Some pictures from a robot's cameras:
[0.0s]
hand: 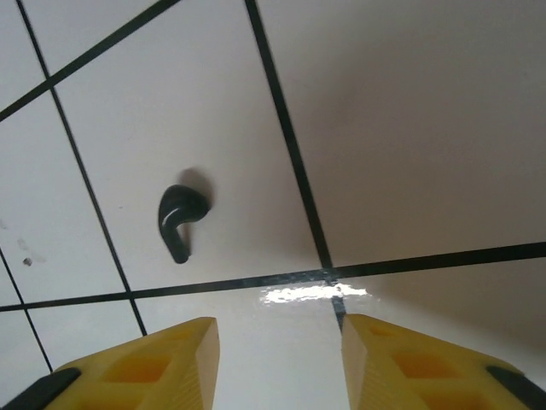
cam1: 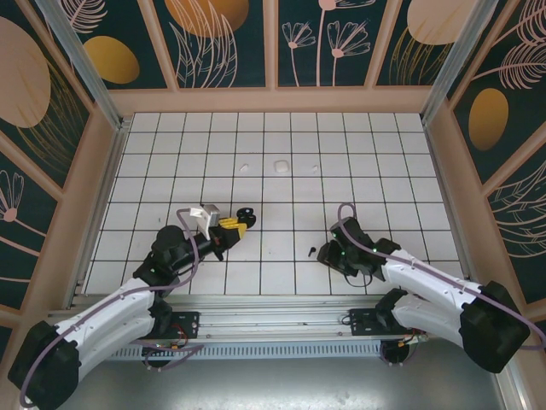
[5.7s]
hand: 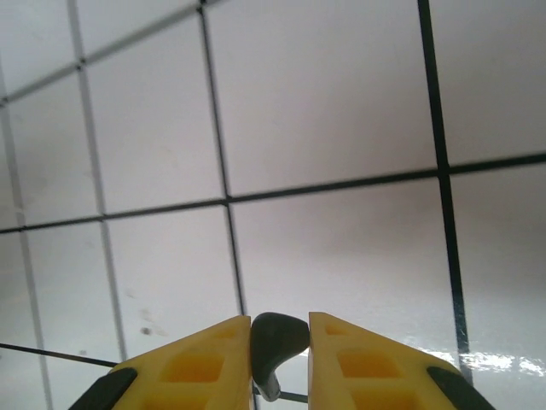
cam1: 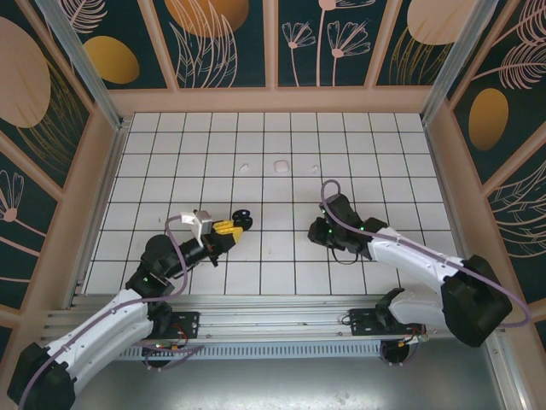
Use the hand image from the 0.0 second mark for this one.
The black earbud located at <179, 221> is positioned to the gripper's left.
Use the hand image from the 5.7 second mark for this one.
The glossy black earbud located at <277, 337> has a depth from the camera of 8.9 cm.
